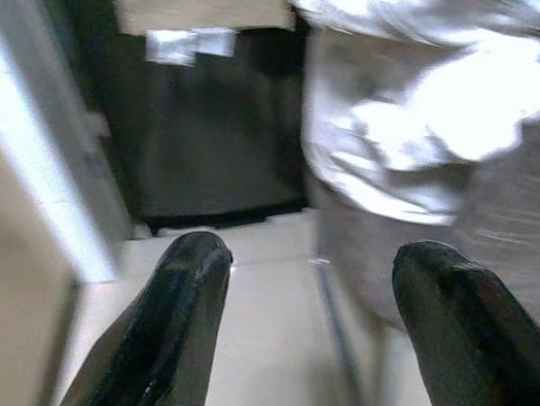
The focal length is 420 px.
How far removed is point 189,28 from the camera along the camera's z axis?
816 mm

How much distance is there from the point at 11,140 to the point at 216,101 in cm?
41.0

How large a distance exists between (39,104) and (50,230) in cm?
25.9

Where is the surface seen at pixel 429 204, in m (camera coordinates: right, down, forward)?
(0.185, 0.002, 0.481)

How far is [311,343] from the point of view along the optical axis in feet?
2.996

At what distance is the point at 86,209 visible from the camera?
93.5 centimetres

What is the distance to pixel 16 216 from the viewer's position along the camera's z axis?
0.807 metres

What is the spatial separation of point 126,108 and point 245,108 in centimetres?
26.0

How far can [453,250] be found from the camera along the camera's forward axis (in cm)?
8.8

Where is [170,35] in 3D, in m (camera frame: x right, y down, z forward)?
(-0.195, -0.326, 0.828)

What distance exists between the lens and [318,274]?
3.397 ft

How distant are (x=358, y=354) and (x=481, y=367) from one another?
892 mm

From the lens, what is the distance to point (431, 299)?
8.2 centimetres

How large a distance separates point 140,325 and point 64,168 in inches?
35.54

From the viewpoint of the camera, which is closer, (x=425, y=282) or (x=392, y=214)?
(x=425, y=282)

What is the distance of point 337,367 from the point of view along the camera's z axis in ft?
2.867

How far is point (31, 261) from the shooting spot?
32.60 inches

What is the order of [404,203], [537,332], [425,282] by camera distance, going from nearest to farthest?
[537,332] < [425,282] < [404,203]

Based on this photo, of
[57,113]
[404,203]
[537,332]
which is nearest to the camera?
[537,332]

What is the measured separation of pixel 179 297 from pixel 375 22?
1.096 ft

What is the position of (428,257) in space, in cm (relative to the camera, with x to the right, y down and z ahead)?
(3.3, 1.1, 8.7)

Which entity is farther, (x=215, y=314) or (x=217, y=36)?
(x=217, y=36)

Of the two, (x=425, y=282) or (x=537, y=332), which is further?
(x=425, y=282)
